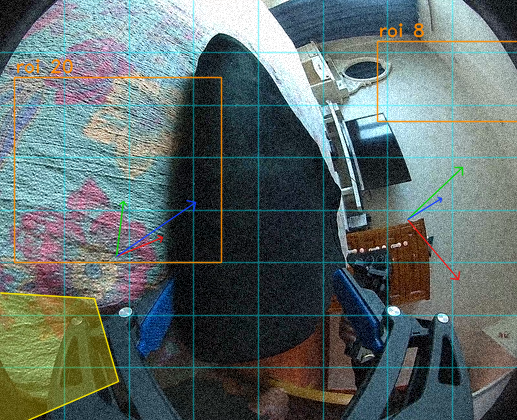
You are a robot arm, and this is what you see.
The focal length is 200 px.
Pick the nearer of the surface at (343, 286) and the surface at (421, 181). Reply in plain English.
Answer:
Closer: the surface at (343, 286)
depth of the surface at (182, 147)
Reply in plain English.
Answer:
Maybe 119 mm.
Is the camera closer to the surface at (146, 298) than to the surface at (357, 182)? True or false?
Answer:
true
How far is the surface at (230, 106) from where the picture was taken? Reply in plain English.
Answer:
It's about 134 mm away.
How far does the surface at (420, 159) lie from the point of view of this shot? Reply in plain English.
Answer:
Close to 1514 mm.
